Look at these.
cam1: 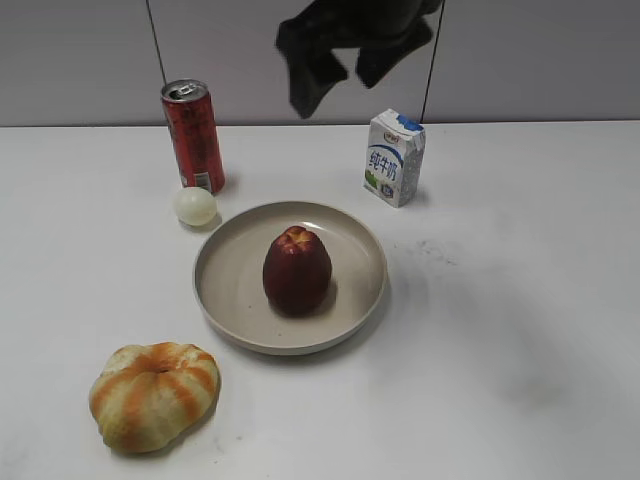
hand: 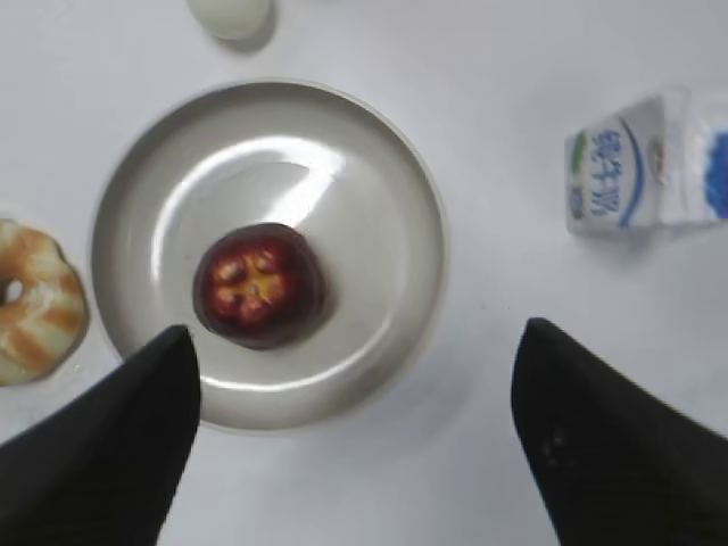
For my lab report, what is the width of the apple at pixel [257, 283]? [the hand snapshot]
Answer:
~6.7 centimetres.
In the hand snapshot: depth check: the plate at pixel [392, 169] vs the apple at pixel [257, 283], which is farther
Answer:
The plate.
